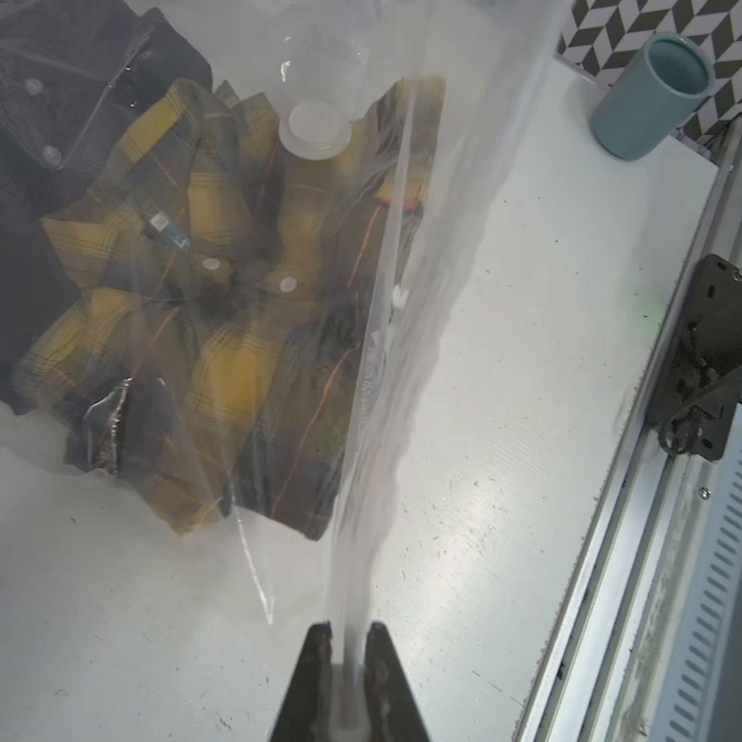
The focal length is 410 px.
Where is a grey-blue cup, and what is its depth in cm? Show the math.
Location: (658, 91)
Edge pixels: (622, 73), (681, 123)
Size in pixels = sqrt((681 - 622)^2 + (123 - 73)^2) = 77 px
Physical size: about 7.0 cm
Distance = focal length * physical size / size in pixels = 410 * 7.0 / 77 = 37.3 cm
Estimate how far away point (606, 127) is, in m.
0.43
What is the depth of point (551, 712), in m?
0.29
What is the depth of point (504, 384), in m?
0.36
